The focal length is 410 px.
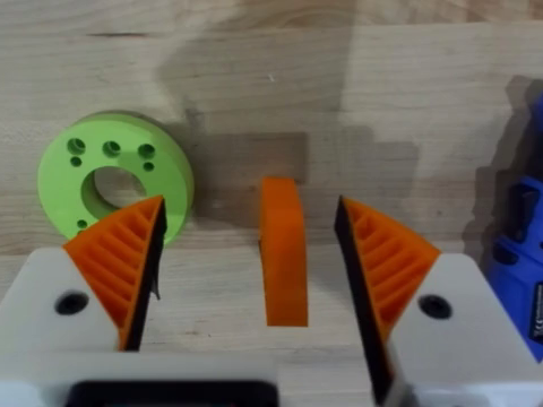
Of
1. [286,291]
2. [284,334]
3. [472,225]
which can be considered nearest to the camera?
[286,291]

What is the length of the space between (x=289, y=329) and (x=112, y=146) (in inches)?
7.38

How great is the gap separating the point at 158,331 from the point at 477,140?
25.5cm

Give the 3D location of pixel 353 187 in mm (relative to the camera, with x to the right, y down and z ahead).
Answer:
(52, -11, 269)

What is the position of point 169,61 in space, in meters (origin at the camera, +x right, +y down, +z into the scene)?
(-0.057, -0.079, 0.224)

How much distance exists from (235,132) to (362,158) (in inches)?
3.17

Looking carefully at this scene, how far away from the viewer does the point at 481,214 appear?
286mm

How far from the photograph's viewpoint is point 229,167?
255mm

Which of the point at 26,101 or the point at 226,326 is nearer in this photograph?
the point at 26,101

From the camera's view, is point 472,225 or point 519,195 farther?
point 472,225

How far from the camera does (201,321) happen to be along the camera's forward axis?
0.307m

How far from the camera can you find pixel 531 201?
0.817 feet

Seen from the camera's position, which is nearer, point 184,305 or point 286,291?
point 286,291

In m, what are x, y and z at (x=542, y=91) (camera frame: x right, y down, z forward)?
(0.158, -0.066, 0.252)

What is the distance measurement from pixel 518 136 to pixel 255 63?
0.551ft

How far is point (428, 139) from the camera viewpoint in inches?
10.20

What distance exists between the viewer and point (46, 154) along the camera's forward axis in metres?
0.220

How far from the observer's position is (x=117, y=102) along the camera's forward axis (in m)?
0.231

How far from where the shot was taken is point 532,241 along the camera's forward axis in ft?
0.837

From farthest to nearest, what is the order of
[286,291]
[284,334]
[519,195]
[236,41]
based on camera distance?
[284,334] > [519,195] > [236,41] > [286,291]

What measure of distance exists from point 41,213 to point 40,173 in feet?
0.142

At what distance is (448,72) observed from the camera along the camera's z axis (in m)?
0.242

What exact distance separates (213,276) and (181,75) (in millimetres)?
139
